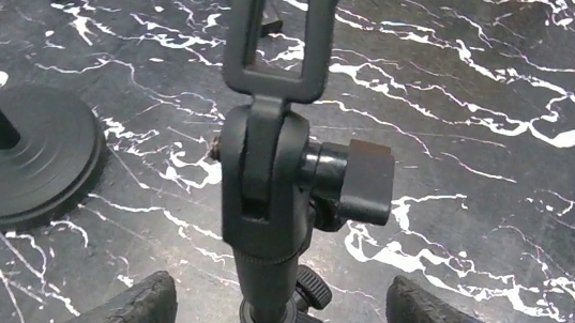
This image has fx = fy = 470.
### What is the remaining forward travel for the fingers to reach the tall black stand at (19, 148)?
14.9 centimetres ahead.

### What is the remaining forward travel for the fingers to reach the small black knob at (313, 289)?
2.2 centimetres ahead.

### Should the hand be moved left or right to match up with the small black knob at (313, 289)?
Right, that's it.

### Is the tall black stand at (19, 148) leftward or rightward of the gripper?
My answer: left.

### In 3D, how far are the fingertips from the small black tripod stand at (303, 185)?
It's 6.5 centimetres.

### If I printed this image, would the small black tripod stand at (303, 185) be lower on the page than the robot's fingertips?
No.

